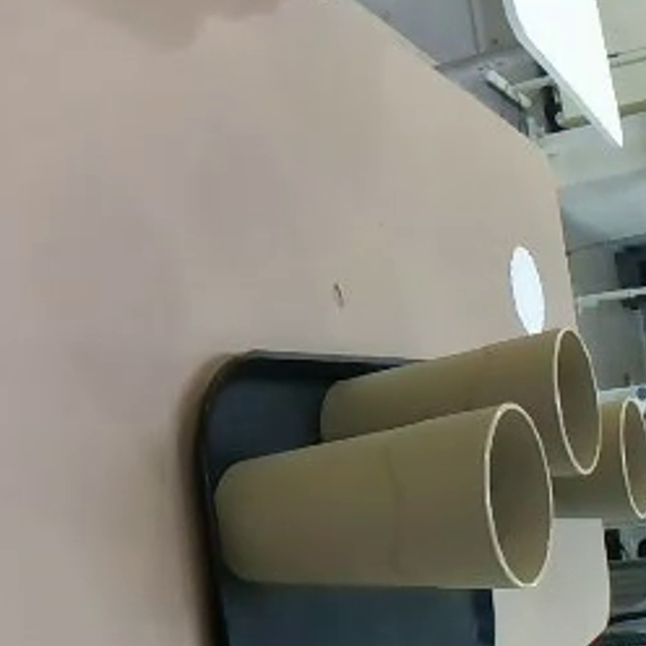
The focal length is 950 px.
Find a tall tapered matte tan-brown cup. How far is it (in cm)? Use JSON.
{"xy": [438, 504], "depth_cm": 40.9}
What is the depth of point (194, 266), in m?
0.488
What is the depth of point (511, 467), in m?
0.477
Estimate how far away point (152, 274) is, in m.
0.458
